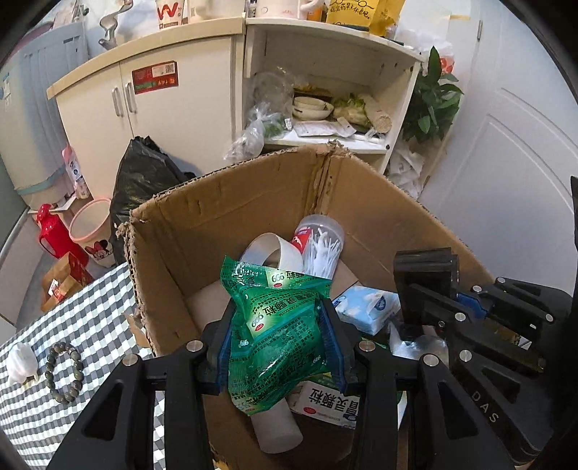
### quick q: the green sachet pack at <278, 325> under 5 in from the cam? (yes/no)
Yes

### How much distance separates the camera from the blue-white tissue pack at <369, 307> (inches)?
8.0 in

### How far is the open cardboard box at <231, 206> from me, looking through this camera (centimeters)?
20.4 cm

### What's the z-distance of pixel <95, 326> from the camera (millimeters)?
174 mm

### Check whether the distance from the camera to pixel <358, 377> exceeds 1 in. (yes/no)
Yes

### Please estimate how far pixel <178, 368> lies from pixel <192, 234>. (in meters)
0.151 m

